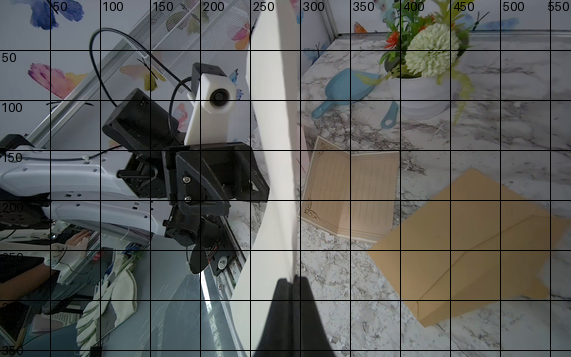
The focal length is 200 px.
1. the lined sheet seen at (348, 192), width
roughly 17.1 cm
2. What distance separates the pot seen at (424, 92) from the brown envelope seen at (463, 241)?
roughly 23.6 cm
